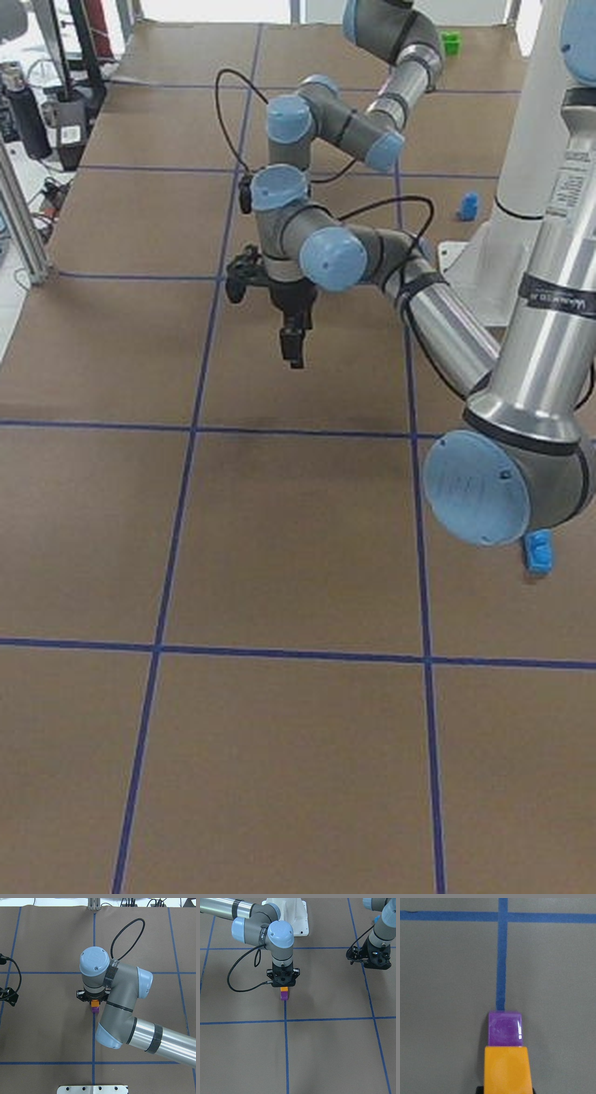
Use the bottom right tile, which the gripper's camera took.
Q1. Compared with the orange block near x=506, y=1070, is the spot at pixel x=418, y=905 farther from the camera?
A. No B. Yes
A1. B.

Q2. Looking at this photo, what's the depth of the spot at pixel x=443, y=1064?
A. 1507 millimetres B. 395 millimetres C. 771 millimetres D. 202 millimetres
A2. D.

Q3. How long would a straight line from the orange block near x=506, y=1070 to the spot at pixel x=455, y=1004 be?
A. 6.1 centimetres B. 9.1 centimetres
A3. B.

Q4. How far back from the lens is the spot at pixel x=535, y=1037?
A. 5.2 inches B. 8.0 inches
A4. B.

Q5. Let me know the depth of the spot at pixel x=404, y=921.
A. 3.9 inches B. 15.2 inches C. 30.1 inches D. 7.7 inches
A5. D.

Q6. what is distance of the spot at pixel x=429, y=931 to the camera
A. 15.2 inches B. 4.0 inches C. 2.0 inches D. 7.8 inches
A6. D.

